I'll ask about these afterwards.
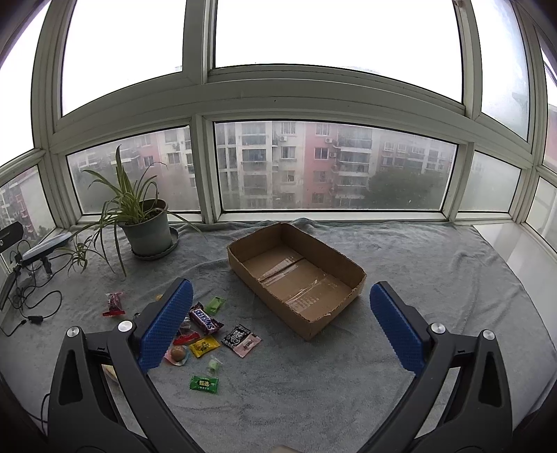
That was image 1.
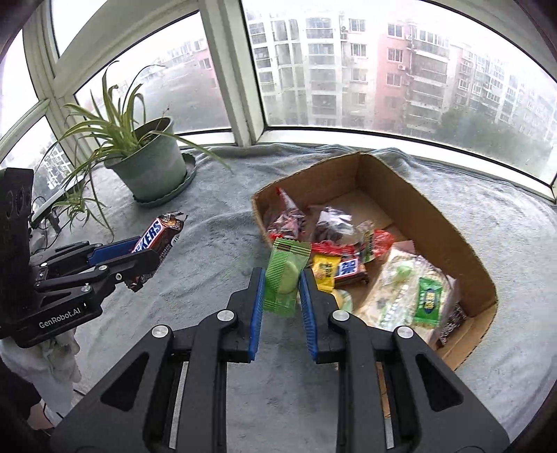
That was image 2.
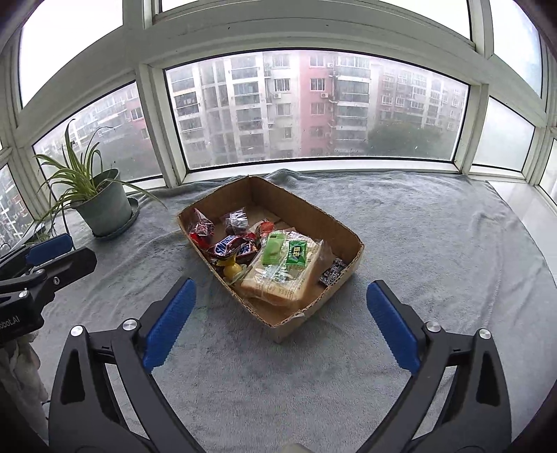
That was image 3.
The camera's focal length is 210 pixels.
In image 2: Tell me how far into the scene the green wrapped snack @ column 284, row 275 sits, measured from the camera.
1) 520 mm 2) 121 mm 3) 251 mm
2
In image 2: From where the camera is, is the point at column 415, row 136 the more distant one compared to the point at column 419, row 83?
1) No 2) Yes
2
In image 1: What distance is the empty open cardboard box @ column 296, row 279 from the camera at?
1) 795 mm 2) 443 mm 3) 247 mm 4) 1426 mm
2
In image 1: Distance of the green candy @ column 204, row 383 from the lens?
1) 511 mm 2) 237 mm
2
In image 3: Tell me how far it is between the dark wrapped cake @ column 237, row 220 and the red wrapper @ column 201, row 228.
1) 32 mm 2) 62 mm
2
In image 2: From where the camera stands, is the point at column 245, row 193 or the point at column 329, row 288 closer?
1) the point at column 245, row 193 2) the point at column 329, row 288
2
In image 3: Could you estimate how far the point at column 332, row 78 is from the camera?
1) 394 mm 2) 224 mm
1
